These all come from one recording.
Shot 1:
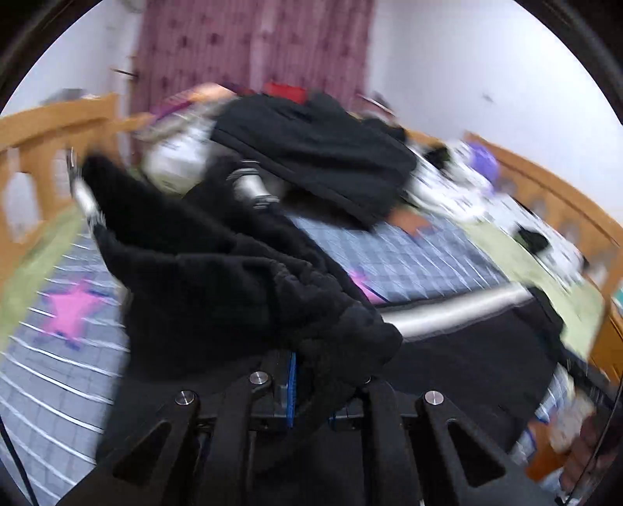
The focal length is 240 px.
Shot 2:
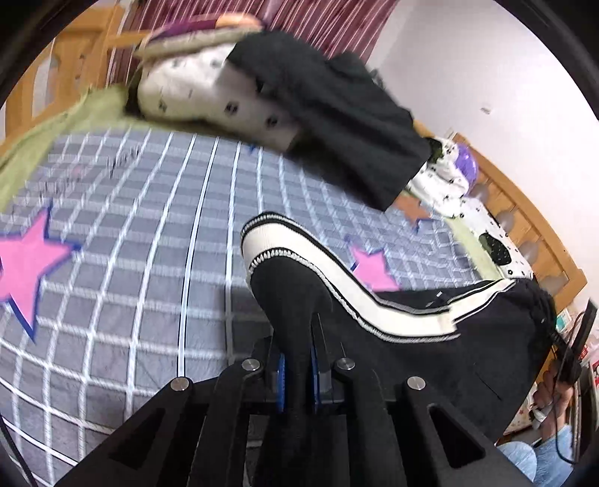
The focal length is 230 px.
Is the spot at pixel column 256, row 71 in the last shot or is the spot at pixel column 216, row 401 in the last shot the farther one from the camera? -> The spot at pixel column 256, row 71 in the last shot.
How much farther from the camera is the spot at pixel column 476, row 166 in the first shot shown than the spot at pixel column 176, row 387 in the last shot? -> 37.2 in.
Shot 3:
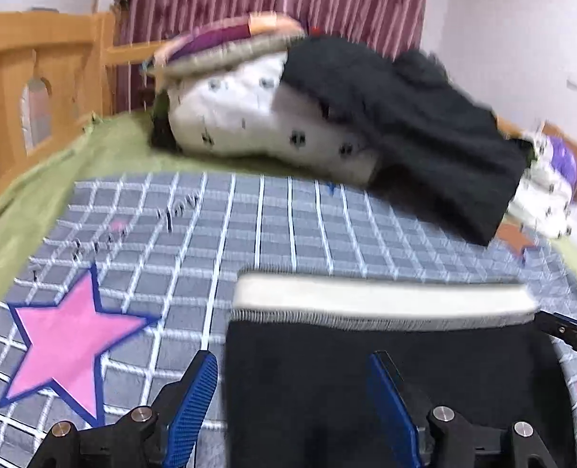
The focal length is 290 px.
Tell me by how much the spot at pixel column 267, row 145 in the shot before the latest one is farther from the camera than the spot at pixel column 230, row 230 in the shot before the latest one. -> About 7.6 in.
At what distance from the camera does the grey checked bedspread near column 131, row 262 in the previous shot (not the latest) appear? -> About 7.4 in.
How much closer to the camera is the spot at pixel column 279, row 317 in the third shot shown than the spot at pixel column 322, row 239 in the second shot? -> 4.9 in.
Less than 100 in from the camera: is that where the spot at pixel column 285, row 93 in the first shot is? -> Yes.
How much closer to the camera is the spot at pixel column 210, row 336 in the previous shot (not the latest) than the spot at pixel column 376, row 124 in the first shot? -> 25.0 in.
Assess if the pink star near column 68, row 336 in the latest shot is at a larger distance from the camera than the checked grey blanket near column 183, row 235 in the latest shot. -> No.
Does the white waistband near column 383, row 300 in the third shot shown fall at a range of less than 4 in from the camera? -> No.
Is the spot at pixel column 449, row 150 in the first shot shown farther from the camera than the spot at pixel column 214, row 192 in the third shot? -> Yes.
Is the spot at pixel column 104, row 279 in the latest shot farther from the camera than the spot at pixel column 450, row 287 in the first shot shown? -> No.
